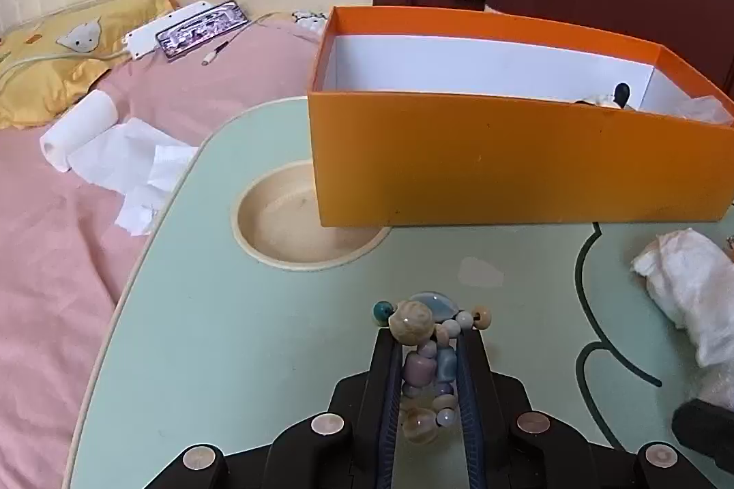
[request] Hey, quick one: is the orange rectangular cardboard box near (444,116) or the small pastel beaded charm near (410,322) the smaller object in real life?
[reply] small pastel beaded charm
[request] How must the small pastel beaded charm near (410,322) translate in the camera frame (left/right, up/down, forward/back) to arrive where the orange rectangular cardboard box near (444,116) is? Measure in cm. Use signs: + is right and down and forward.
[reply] (1.1, -6.6, 3.6)
